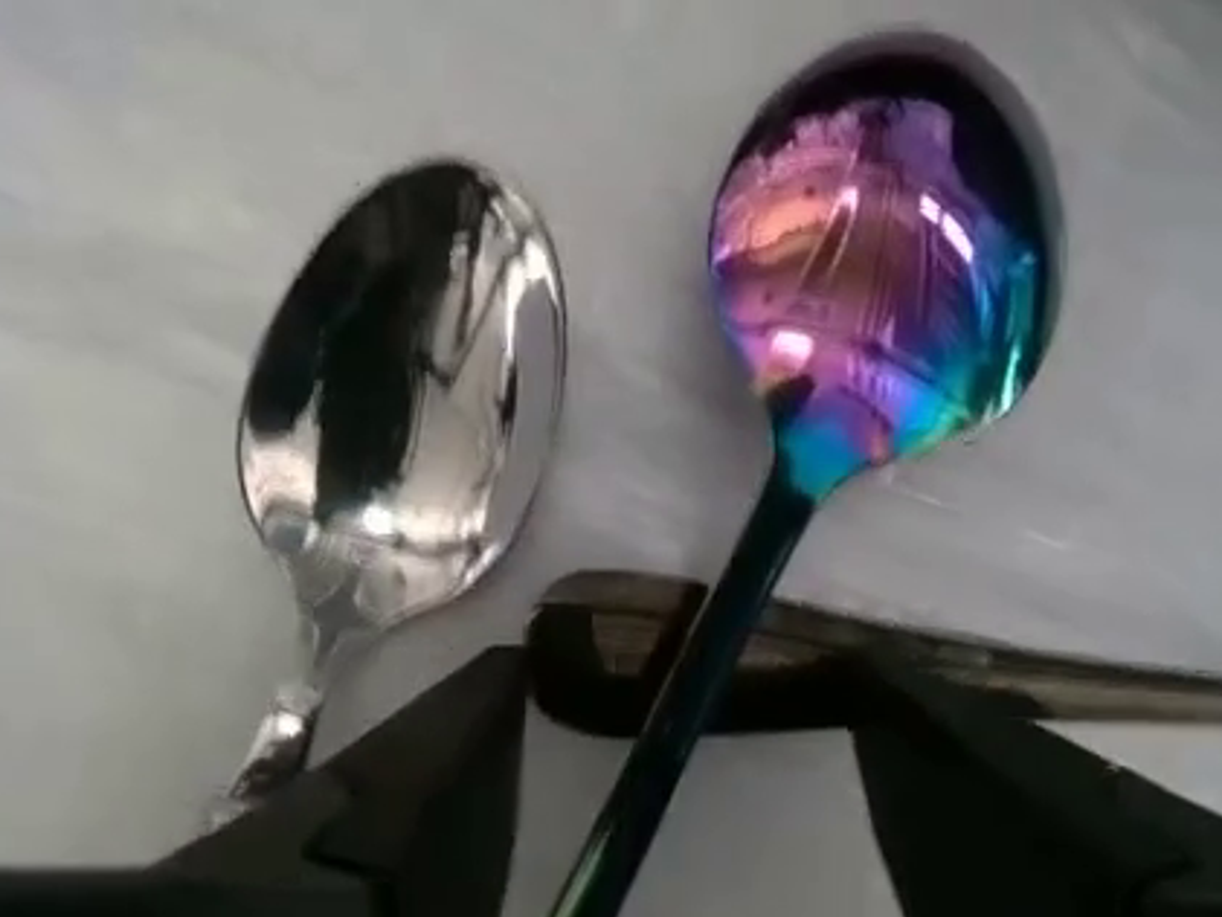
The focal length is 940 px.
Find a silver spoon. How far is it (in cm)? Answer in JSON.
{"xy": [404, 361], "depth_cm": 10.3}
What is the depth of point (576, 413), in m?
0.112
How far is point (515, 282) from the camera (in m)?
0.105
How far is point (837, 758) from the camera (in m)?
0.111
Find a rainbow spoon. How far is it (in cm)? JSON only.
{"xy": [883, 245], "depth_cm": 9.9}
